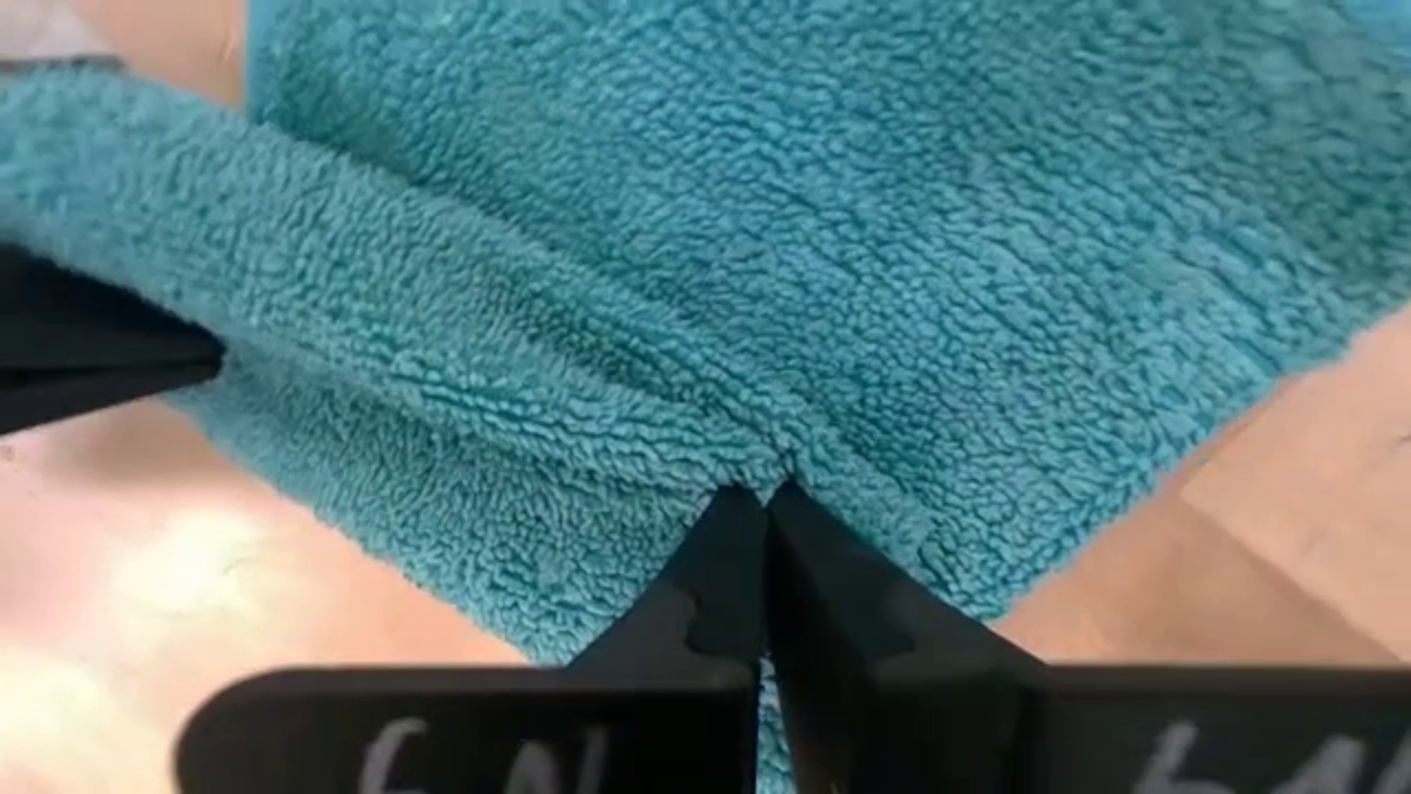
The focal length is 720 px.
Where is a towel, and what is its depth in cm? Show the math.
Pixel: (614, 254)
Opposite edges: (212, 330), (1356, 330)
Size in the image = 1356 - 212 = 1144 px
Real size: about 17.2 cm
Distance = focal length * real size / size in the image = 720 * 17.2 / 1144 = 10.8 cm
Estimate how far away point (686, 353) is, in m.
0.110
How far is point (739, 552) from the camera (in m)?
0.081
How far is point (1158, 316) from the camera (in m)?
0.097
